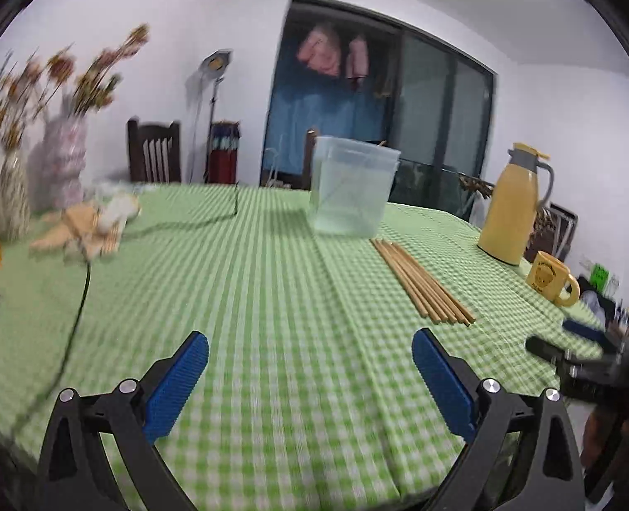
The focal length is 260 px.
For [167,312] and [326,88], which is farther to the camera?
[326,88]

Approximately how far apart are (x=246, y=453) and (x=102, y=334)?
6.31 inches

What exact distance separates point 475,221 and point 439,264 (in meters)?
2.75

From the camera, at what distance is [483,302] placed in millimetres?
318

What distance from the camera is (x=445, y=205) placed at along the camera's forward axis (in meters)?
2.52

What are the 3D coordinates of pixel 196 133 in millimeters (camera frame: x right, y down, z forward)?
(-843, -886, 1545)

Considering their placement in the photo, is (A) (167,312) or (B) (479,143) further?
(B) (479,143)

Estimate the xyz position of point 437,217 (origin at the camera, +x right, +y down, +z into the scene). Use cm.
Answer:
(41.8, -12.9, 79.3)

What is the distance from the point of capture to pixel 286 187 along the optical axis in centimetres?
268.5

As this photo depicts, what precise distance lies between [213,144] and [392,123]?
1.53 metres

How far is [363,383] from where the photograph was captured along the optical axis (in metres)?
0.17

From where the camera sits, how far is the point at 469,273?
16.04 inches

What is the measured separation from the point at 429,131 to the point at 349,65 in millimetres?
1098

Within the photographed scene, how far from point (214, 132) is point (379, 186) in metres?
1.51

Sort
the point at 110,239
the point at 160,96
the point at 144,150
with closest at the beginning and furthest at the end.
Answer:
the point at 110,239, the point at 144,150, the point at 160,96

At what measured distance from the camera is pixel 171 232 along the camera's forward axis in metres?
0.37

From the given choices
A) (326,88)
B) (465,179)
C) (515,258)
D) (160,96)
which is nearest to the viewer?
(515,258)

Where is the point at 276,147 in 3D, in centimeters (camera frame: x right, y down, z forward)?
(-47.3, -138.3, 303.6)

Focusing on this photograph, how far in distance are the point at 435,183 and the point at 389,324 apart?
255.6cm

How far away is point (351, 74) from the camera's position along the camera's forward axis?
7.103ft

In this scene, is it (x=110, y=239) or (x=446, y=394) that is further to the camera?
(x=110, y=239)

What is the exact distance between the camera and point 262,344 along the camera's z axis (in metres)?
0.20

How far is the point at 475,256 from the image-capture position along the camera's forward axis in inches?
19.95
